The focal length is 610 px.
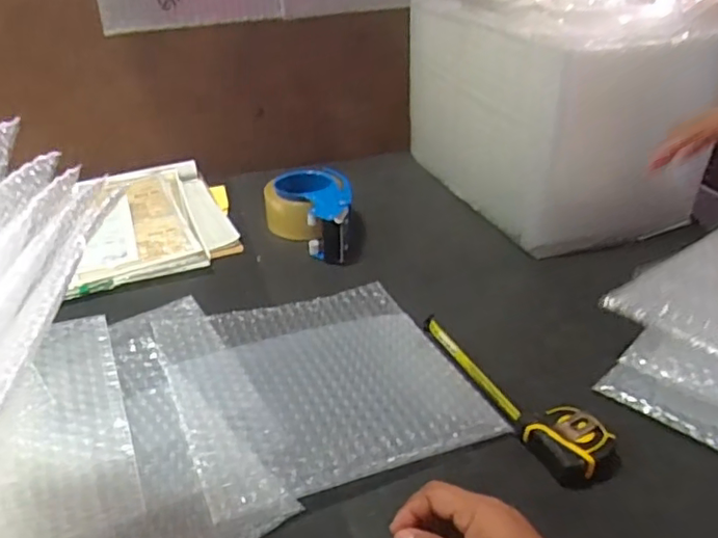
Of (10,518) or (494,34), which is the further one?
(494,34)

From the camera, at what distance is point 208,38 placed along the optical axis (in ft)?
2.751

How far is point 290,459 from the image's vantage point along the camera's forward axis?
44.7 cm

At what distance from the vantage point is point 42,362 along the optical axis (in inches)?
19.76

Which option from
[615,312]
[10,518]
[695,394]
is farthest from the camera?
[615,312]

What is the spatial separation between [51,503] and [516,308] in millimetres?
466

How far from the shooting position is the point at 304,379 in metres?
0.514

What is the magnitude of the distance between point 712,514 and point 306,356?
323 millimetres

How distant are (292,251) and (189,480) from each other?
1.216 feet

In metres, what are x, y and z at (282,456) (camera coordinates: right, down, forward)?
(-0.058, 0.140, 0.451)

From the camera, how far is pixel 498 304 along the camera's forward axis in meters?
0.663

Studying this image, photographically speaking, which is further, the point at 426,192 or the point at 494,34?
the point at 426,192

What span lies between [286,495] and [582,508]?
0.706 feet

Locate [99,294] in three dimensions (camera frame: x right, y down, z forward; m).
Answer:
(-0.291, 0.029, 0.659)

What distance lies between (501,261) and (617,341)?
0.623ft

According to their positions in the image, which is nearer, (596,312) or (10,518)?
(10,518)

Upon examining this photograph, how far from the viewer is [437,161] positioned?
0.893 m

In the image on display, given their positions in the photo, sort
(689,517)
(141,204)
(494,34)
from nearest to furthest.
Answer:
(689,517), (494,34), (141,204)

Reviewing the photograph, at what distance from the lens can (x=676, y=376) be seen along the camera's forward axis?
0.508m

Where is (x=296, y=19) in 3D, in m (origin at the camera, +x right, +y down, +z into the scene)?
(-0.088, -0.349, 0.847)

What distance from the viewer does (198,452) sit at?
457mm

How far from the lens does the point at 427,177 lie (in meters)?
0.912

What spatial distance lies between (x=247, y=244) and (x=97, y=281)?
0.193 metres
